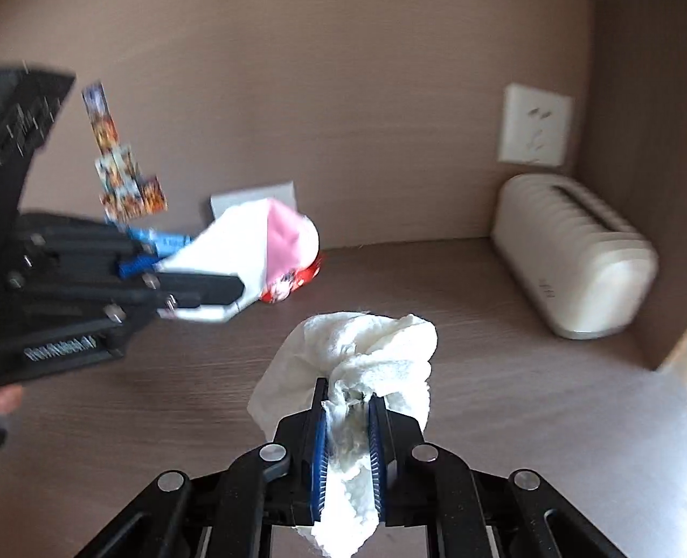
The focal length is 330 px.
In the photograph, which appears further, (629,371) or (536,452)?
(629,371)

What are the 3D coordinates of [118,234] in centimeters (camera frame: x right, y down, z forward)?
(-13.2, -3.0, 16.1)

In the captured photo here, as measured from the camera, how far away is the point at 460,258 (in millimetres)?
342

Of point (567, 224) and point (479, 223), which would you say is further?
point (479, 223)

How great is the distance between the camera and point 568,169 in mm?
319

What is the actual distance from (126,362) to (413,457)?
0.954 ft

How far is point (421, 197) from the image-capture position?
0.350 metres

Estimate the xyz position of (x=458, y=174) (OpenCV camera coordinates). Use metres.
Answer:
(0.123, -0.115, 0.333)

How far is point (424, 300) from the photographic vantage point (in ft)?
0.970

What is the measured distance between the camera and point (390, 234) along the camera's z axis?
0.377 m

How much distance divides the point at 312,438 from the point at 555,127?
0.387 metres

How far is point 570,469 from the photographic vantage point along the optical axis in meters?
0.156

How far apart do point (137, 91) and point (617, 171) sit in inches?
19.55

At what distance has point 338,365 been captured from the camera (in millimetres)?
118

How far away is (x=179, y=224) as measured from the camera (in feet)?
1.141

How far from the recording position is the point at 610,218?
229 mm

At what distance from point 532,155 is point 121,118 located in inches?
17.54

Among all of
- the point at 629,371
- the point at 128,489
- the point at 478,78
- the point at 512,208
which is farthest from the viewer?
the point at 512,208

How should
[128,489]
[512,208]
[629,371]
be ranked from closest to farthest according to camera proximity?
[128,489]
[629,371]
[512,208]

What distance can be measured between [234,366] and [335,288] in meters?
0.121

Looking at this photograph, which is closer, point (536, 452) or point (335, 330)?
point (335, 330)

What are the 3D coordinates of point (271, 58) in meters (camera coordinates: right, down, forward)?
(-0.066, -0.204, 0.250)

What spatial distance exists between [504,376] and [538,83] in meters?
0.300
